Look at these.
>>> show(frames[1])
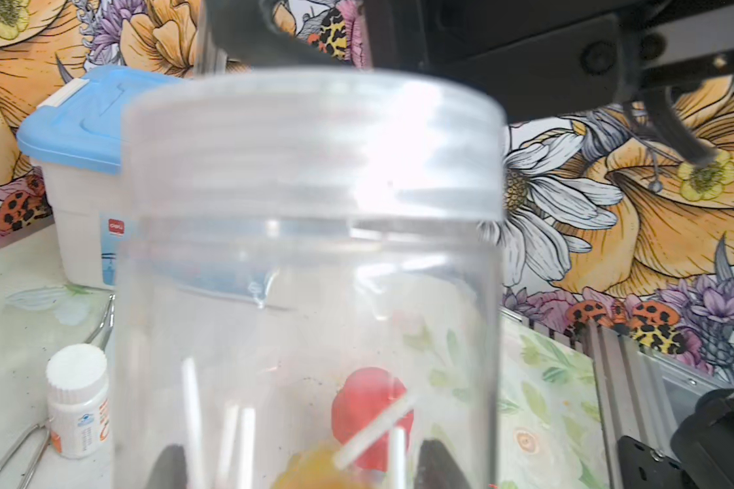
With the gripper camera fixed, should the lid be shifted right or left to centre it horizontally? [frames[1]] right
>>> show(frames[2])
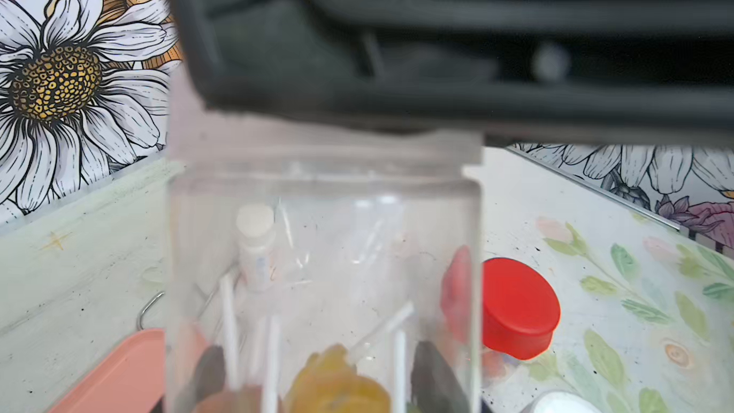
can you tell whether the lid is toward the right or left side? right
